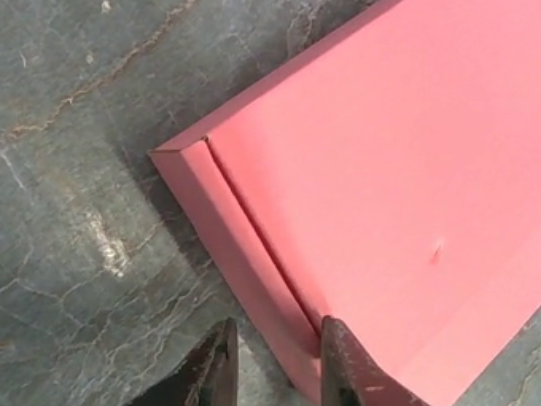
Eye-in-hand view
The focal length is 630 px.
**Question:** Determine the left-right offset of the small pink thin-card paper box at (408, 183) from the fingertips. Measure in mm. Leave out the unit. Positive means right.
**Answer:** 34

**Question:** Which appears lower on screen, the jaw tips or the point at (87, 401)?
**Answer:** the point at (87, 401)

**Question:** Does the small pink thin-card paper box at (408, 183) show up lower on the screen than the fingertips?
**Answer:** no

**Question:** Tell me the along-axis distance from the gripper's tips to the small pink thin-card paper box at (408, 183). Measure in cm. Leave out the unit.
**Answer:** 3.5

